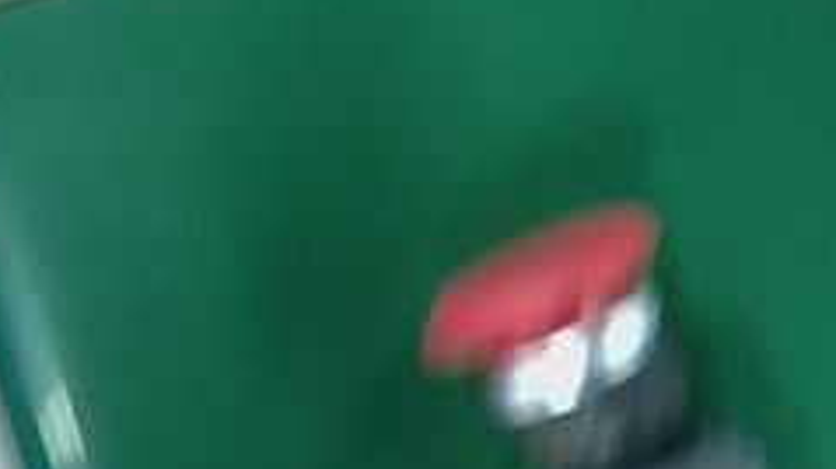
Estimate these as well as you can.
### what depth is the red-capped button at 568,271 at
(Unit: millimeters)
Around 288 millimeters

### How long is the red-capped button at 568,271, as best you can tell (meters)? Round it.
Around 0.05 meters

